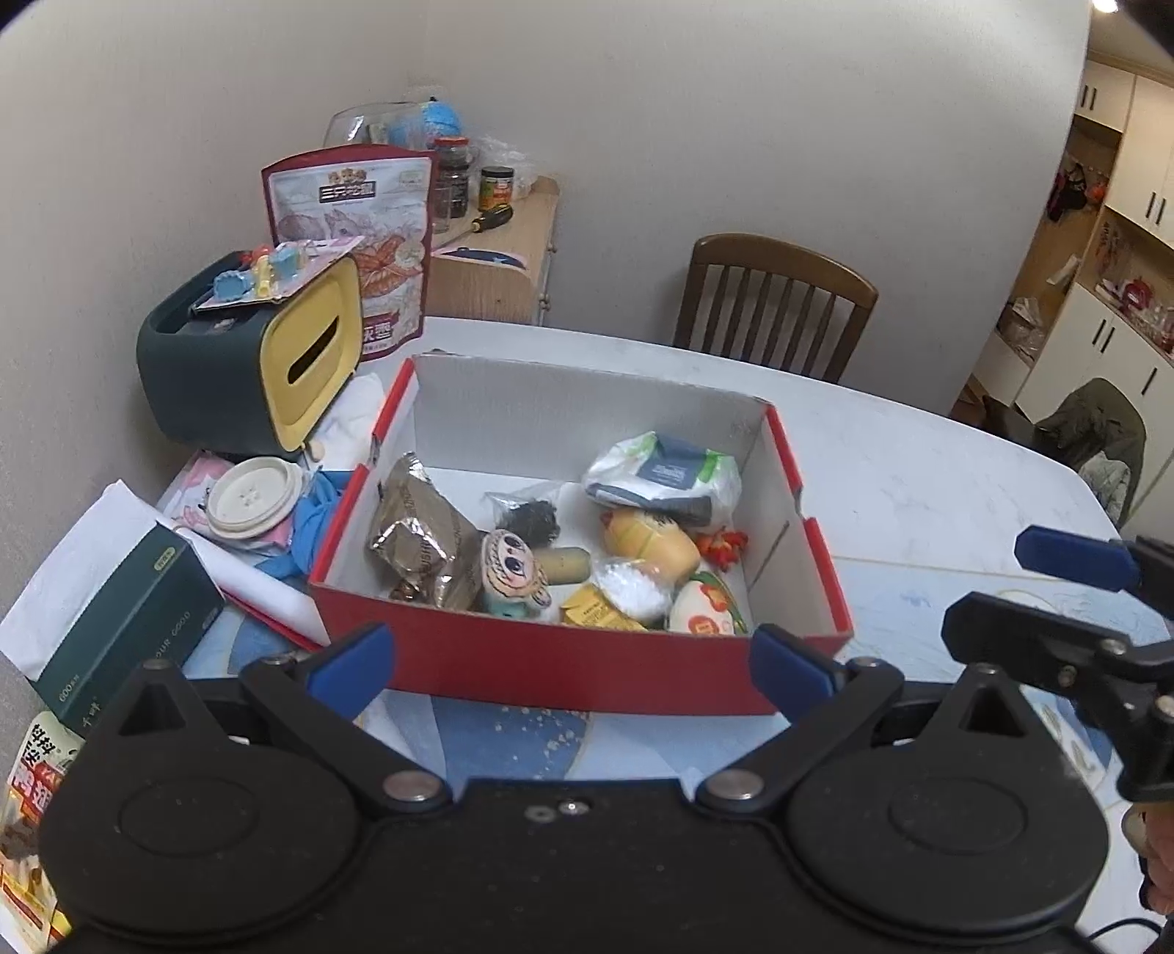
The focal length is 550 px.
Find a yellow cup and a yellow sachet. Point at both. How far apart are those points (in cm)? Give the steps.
Yellow cup: pixel (649, 544), depth ≈ 37.4 cm
Yellow sachet: pixel (593, 610), depth ≈ 34.5 cm
Difference across the image ≈ 5.5 cm
Depth difference = 37.4 - 34.5 = 2.9 cm
Distance = √(difference across the image² + depth difference²) = √(5.5² + 2.9²) = 6.2 cm
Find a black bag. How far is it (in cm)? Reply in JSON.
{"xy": [533, 518], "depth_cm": 39.4}
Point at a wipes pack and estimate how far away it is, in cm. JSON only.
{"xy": [660, 478], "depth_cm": 39.2}
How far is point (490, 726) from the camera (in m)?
0.313
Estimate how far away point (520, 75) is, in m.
0.876
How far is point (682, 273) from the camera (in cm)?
121.3
